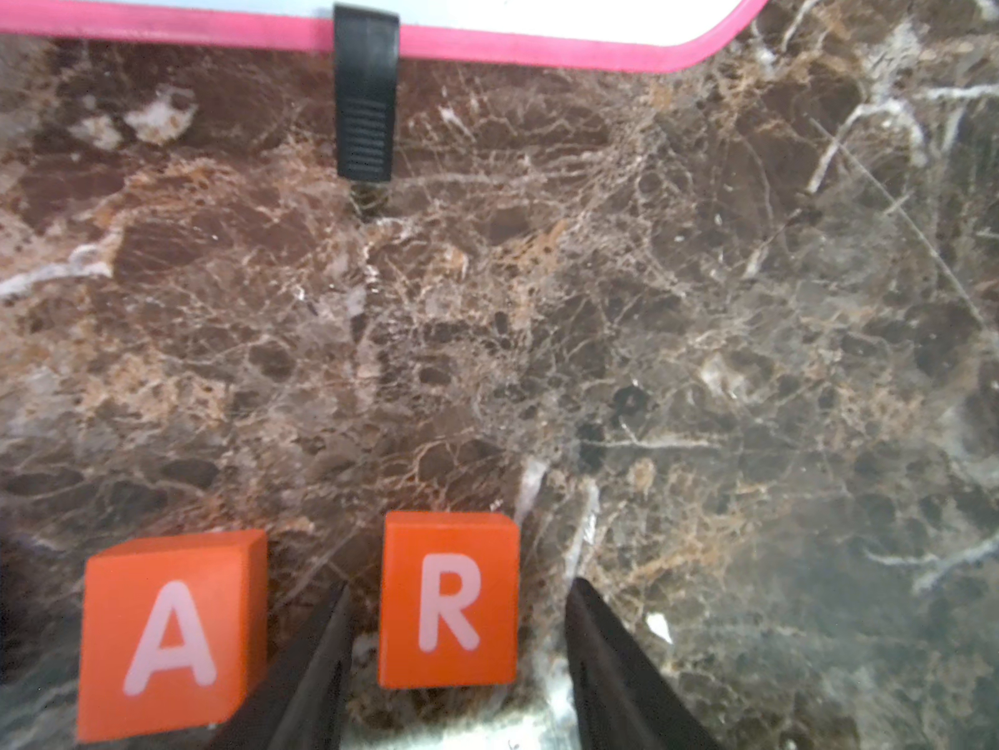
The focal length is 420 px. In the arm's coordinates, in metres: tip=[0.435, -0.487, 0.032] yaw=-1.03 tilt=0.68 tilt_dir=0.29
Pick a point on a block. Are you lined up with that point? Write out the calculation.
Block: pixel (170, 633)
Spot straight below the gripper: (458, 602)
Gap right in the picture ≈ -0.056 m
Gap up in the picture ≈ 0.000 m
Picture right, in the arm's axes = (cos(yaw), sin(yaw)) = (cos(-1.03), sin(-1.03)) = (0.515, -0.857)
Picture up, in the arm's axes = (-sin(yaw), cos(yaw)) = (0.857, 0.515)
Move = gap right × picture right + gap up × picture up = -0.056 × (0.515, -0.857) + 0.000 × (0.857, 0.515) = (-0.029, 0.048) m
Goal = tip + move = (0.435, -0.487) + (-0.029, 0.048) = (0.406, -0.439) m
Length of the move = √((-0.029)² + 0.048²) = 0.056 m
Lined up (within 0.02 m)? 0.056 ≥ 0.02, so no
